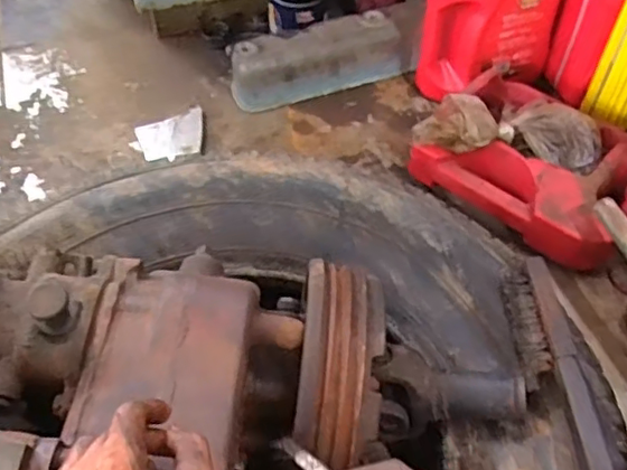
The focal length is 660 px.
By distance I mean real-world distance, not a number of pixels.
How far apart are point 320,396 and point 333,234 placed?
0.235m

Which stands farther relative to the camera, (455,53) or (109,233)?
(455,53)

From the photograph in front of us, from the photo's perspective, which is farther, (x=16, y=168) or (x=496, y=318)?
(x=16, y=168)

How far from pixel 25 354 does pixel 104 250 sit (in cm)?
20.6

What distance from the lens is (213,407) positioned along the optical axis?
471mm

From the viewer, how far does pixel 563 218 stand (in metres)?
0.802

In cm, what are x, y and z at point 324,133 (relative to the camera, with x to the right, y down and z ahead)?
(1.6, -15.7, 102.3)

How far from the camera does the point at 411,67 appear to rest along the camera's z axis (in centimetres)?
109.3

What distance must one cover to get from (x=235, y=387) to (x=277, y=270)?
0.225 metres

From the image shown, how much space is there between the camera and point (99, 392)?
0.466m

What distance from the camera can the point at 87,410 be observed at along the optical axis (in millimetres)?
456

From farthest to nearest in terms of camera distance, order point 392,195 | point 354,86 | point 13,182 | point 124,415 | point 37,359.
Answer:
1. point 354,86
2. point 13,182
3. point 392,195
4. point 37,359
5. point 124,415

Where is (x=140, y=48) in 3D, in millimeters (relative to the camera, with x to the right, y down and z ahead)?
(-301, -324, 1147)

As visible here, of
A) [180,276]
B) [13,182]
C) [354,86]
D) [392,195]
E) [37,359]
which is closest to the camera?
[37,359]

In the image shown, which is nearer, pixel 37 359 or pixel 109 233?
pixel 37 359

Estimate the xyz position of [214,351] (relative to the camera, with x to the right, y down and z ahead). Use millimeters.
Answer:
(-74, 88, 496)

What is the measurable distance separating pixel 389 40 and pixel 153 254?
1.831ft

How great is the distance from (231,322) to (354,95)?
2.142 ft

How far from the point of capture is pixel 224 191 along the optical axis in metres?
0.706

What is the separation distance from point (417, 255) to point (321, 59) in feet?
1.512

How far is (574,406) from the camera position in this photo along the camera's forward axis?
0.522 m

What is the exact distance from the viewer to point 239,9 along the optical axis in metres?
1.144

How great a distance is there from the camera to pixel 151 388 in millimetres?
471
